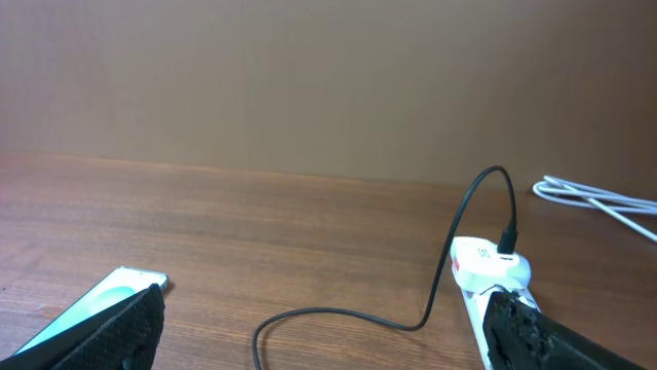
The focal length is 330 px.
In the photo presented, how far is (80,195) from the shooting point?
21.42 inches

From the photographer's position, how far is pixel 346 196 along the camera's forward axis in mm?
576

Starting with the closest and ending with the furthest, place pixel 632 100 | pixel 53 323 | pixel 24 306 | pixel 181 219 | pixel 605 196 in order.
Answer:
pixel 53 323 < pixel 24 306 < pixel 181 219 < pixel 632 100 < pixel 605 196

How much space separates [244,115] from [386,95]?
0.261m

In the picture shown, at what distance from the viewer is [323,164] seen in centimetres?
64.6

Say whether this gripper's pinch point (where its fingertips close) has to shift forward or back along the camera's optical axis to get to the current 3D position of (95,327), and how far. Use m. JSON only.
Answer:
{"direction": "back", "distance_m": 0.027}

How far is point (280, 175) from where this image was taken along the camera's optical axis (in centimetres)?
64.8

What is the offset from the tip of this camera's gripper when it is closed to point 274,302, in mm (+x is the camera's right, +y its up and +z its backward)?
(-53, -89, -253)

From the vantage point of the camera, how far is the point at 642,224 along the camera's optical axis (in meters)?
0.532

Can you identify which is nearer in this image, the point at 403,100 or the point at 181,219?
the point at 181,219

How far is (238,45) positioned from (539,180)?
0.595m

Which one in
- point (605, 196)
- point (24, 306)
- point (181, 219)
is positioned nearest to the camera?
point (24, 306)

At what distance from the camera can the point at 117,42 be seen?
0.591 metres

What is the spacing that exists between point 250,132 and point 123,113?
0.841 feet

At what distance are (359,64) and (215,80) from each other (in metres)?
0.261

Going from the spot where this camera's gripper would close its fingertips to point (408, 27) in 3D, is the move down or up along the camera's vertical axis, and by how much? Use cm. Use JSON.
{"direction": "up", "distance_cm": 28.5}

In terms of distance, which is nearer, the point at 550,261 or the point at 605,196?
the point at 550,261

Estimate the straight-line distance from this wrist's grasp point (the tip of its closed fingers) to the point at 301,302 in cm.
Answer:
27.1

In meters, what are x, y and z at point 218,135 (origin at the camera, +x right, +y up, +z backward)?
(-0.207, 0.094, -0.643)

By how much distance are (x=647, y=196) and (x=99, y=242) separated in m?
0.903

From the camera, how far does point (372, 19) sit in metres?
0.531

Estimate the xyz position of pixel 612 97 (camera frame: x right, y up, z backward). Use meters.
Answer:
(0.471, 0.142, -0.541)

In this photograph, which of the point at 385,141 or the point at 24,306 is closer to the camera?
the point at 24,306

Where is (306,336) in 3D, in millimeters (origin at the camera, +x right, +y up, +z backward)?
(-18, -143, -311)

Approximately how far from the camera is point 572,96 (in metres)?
0.547

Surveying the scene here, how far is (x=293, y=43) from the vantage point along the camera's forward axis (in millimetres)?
560

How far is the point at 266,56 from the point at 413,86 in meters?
0.258
